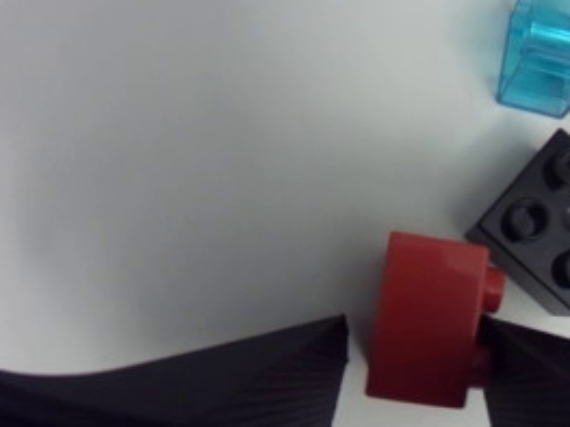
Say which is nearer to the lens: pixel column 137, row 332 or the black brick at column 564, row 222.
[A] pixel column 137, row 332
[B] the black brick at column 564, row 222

[B]

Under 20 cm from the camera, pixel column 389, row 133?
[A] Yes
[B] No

[A]

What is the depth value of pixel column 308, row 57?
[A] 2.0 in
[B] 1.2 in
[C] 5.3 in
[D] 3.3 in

[C]

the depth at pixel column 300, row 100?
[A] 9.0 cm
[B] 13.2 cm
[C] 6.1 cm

[B]

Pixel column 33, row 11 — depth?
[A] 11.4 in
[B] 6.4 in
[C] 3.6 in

[B]

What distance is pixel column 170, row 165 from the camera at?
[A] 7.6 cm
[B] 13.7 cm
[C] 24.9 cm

[B]

